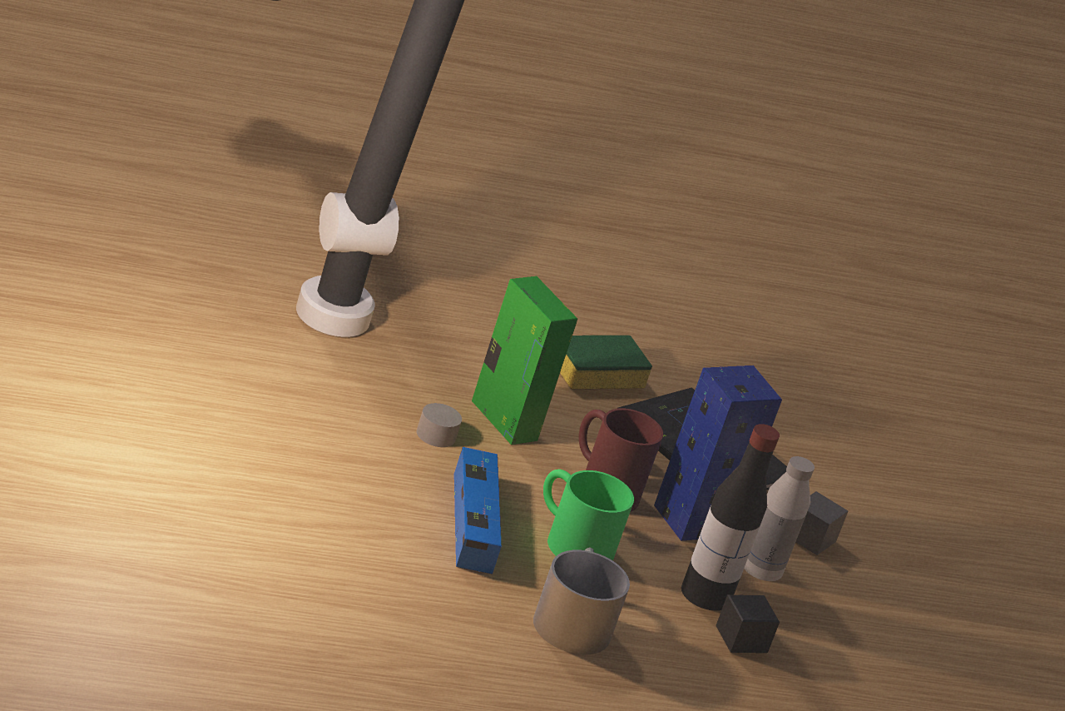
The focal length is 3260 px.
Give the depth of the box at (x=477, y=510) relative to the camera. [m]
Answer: ~3.69 m.
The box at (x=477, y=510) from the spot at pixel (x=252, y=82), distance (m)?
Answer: ~1.02 m.
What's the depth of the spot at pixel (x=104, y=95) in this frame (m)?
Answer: ~4.34 m.
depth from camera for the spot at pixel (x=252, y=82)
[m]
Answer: ~4.48 m.
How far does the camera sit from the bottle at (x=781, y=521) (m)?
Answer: ~3.76 m.
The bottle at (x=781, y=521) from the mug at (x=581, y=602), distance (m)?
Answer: ~0.33 m.
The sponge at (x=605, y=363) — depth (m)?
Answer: ~4.04 m.
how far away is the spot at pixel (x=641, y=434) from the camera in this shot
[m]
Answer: ~3.85 m.
